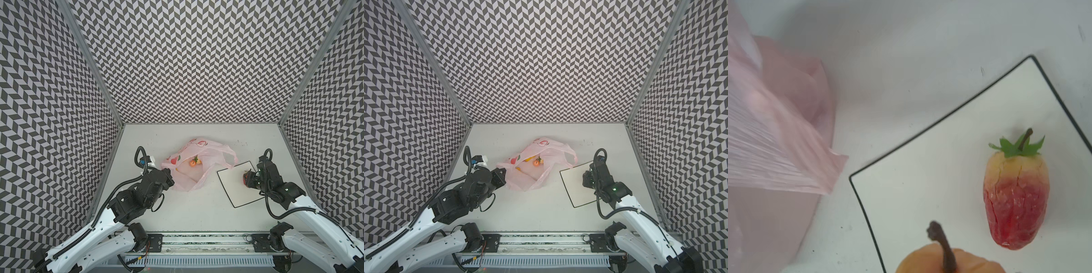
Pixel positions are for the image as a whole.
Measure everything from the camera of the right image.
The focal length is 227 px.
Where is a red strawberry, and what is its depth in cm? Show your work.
Location: (1016, 198)
Opposite edges: (983, 193), (1049, 186)
Apparent size = √((1049 - 983)² + (193 - 186)²) = 66 px
Real size ≈ 4.9 cm
Depth = focal length × real size / apparent size = 227 × 4.9 / 66 = 16.9 cm
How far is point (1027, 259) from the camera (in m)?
0.193
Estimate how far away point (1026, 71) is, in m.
0.224
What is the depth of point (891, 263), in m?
0.231
